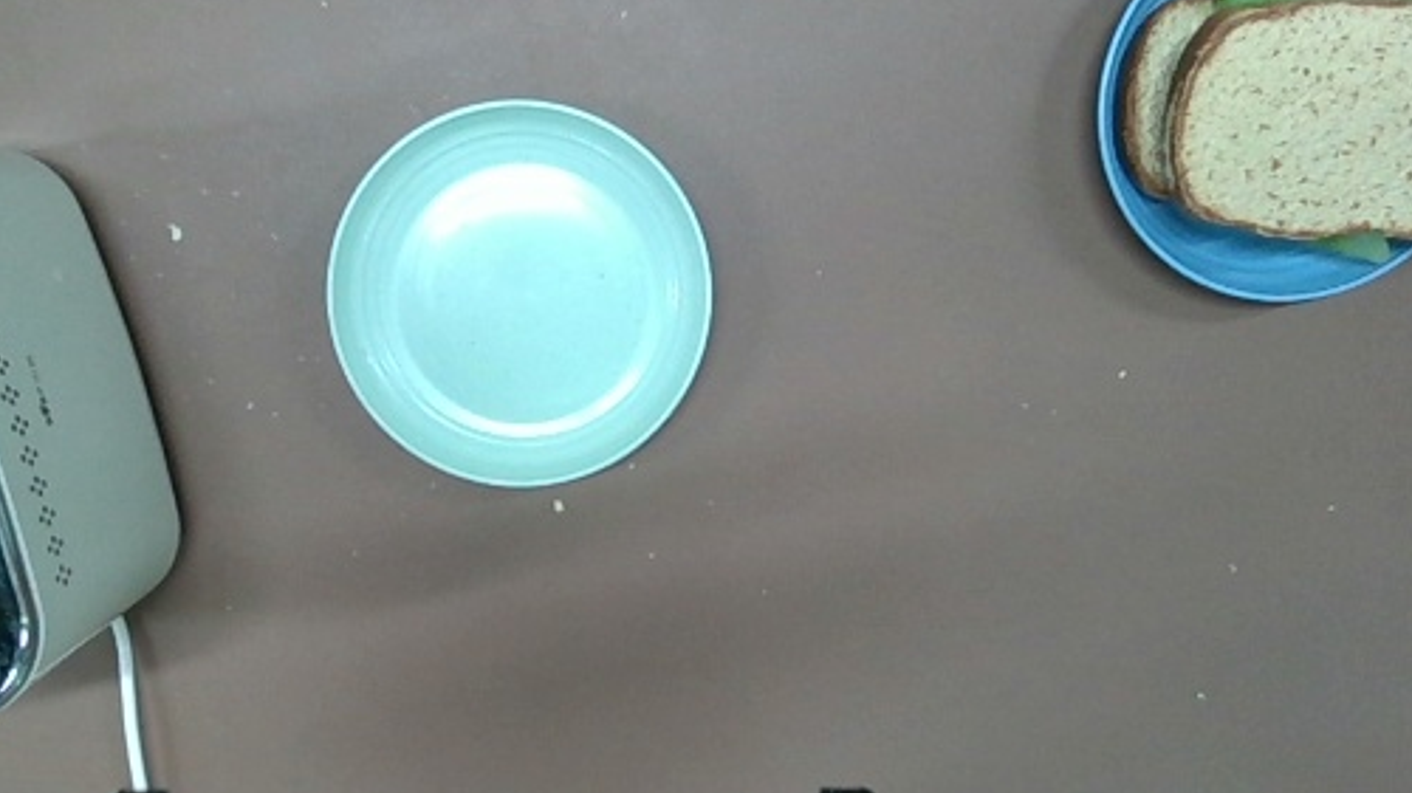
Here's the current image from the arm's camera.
Is the plate near [518, 272] less than 40 centimetres wide from edge to edge? Write 1 for yes and 0 for no.
1
in this photo, which way does the slice near [1314, 119] have to slide to end up at the plate near [518, 272]: right or left?
left
with the plate near [518, 272] as reference, is the slice near [1314, 119] up or down in the image
up
